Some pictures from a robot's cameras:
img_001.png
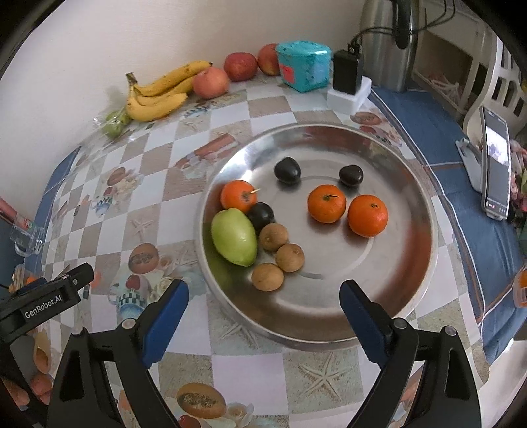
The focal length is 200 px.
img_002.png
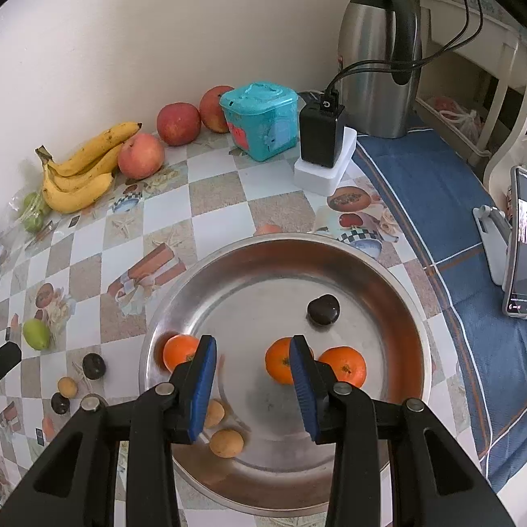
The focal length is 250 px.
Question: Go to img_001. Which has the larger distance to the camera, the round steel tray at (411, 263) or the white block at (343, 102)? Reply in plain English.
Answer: I think the white block.

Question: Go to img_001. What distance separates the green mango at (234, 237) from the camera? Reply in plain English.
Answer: I'd say 16.5cm.

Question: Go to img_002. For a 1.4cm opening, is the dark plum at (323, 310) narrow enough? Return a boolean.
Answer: false

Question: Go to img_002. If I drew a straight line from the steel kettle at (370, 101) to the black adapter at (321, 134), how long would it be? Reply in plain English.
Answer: It's about 16.8cm.

